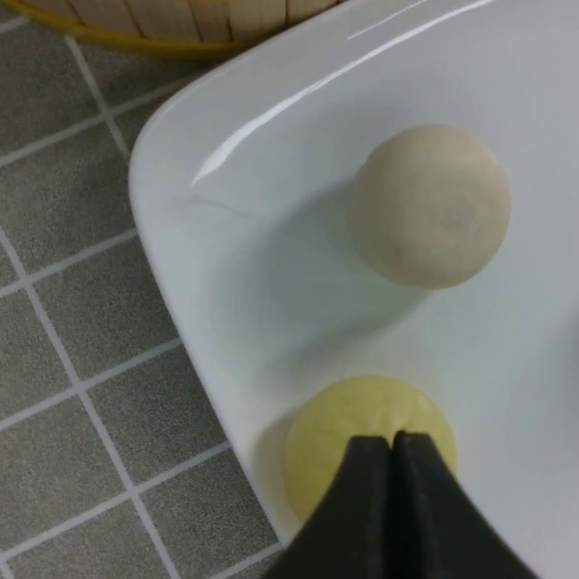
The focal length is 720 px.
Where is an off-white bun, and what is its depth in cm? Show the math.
Location: (429, 206)
Endpoints: (410, 285), (451, 126)
Apparent size = √((451 - 410)² + (285 - 126)²) = 164 px
Real size ≈ 5.2 cm
Distance from the camera = focal length × real size / apparent size = 720 × 5.2 / 164 = 22.8 cm
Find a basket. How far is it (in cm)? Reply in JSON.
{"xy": [169, 29], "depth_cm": 22.2}
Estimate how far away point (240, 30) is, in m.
0.229
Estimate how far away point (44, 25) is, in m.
0.254
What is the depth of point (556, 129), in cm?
27.5
